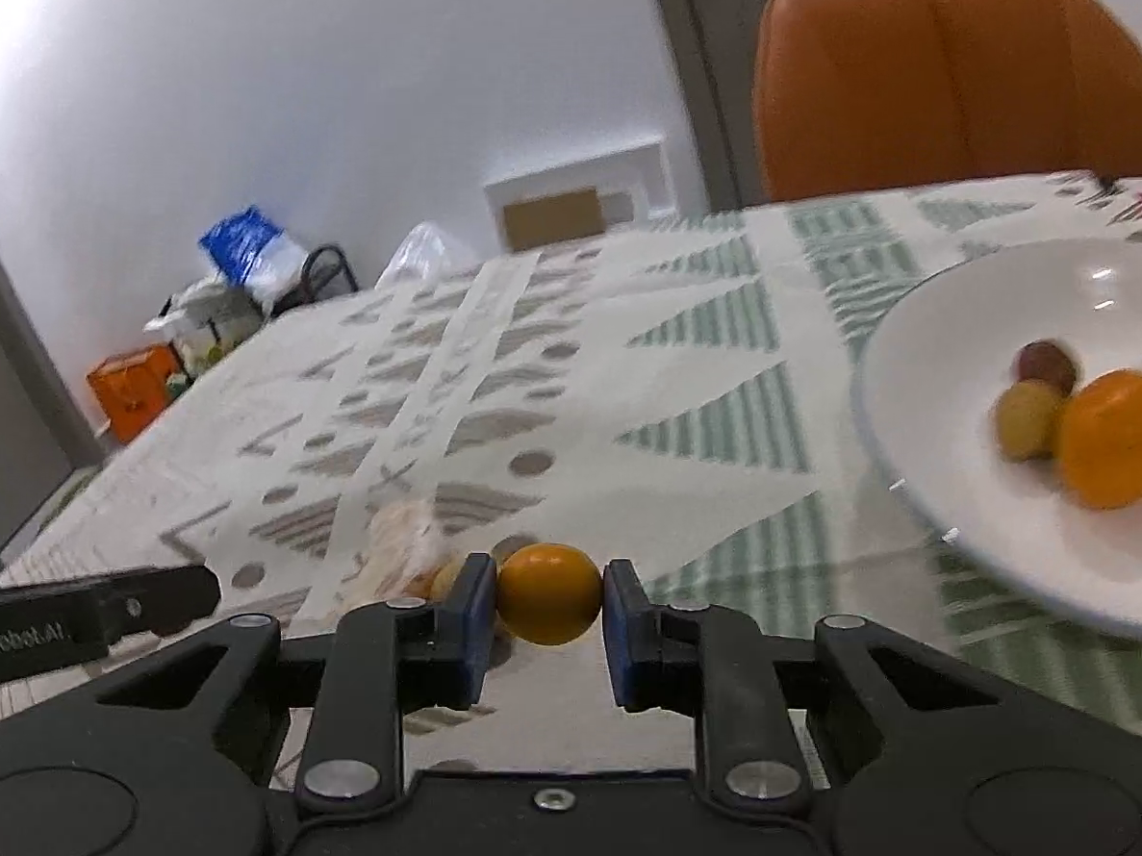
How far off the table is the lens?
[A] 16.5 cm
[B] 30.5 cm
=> A
